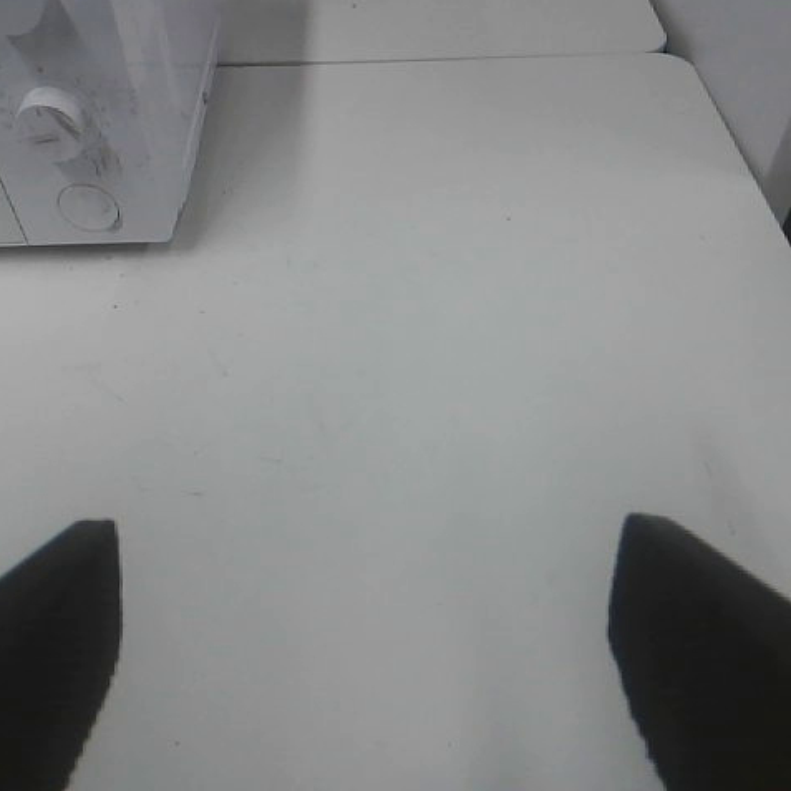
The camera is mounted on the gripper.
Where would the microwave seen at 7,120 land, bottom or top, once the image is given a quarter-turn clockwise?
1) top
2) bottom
1)
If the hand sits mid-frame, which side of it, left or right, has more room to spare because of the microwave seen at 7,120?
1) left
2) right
2)
